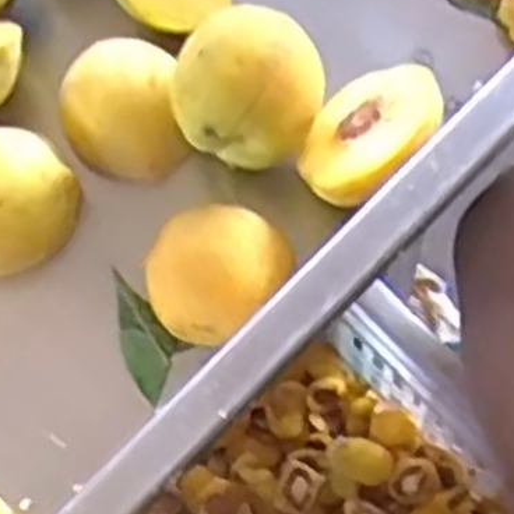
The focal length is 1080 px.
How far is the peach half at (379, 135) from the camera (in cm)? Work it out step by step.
Opposite edges: (309, 188), (430, 69)
Physical size ≈ 7.2 cm
Apparent size = √((430 − 309)² + (188 − 69)²) = 170 px
Distance from the camera = focal length × physical size / apparent size = 1080 × 7.2 / 170 = 45.7 cm
